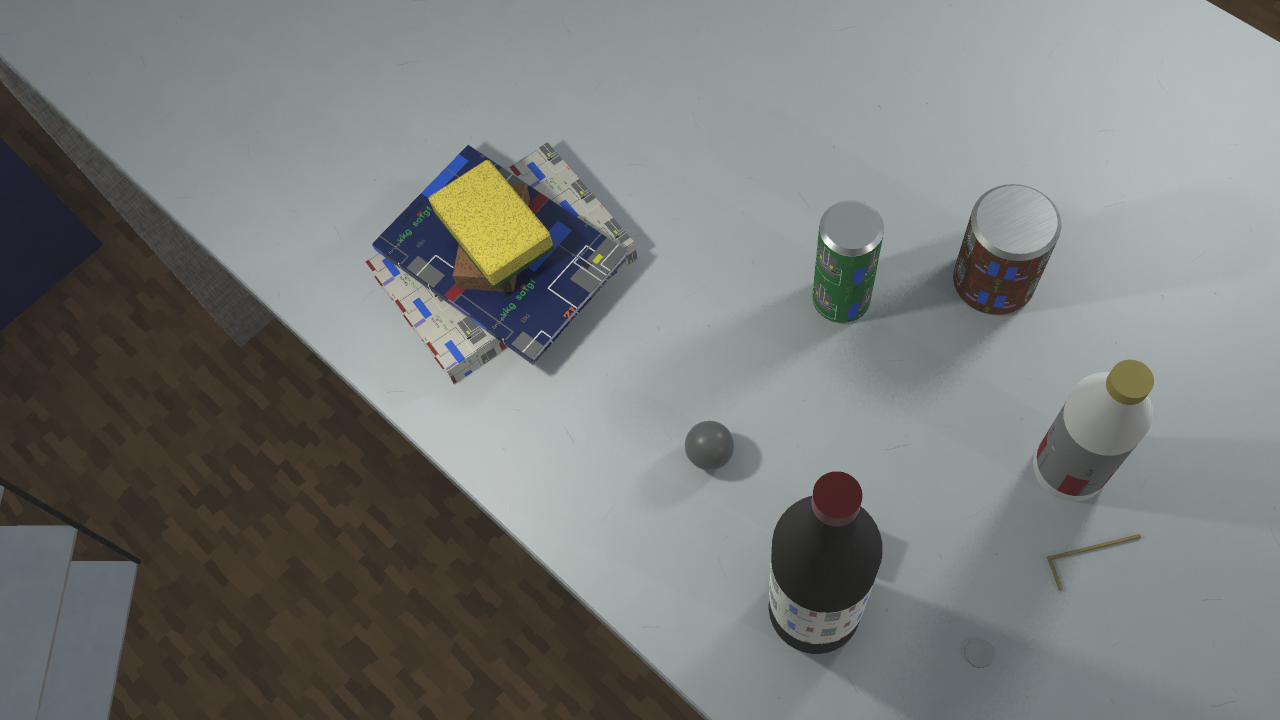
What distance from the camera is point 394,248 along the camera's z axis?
3.775 feet

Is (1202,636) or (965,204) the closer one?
(1202,636)

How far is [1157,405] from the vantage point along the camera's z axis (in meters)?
1.07

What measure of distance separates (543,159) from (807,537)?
531 mm

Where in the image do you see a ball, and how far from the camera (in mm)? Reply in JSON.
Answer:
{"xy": [709, 445], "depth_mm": 1047}

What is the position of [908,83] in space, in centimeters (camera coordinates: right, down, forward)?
(26.7, -27.5, 123.1)

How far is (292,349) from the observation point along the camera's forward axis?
84.97 inches

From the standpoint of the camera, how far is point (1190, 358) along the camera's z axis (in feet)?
3.57

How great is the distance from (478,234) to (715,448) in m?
0.28

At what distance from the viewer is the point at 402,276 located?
115.1 cm

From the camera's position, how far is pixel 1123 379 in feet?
2.90

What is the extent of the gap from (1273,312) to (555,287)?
25.20 inches

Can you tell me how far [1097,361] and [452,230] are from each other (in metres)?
0.58

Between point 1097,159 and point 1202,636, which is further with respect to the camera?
point 1097,159

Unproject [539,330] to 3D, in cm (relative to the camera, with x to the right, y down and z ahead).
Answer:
(-9.0, -2.6, 110.3)

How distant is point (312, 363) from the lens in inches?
84.39

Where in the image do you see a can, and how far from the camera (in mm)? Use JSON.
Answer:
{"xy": [846, 260], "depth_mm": 1018}

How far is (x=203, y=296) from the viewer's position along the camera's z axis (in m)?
2.00

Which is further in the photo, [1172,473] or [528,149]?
[528,149]
